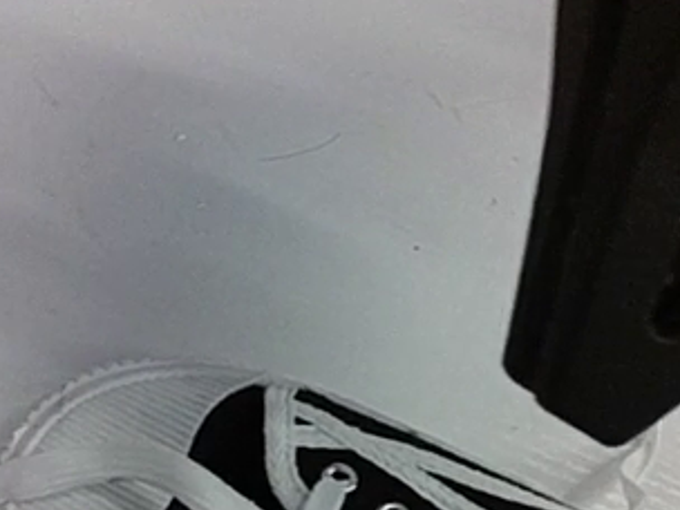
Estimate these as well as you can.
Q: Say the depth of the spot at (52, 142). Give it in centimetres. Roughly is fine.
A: 27
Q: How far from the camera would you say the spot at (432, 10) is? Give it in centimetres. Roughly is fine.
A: 36
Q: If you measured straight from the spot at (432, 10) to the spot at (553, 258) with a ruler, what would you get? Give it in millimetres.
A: 296
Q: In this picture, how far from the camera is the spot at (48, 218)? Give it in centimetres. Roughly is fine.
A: 25
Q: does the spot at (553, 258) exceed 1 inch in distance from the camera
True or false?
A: true
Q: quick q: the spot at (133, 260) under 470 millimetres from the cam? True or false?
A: true
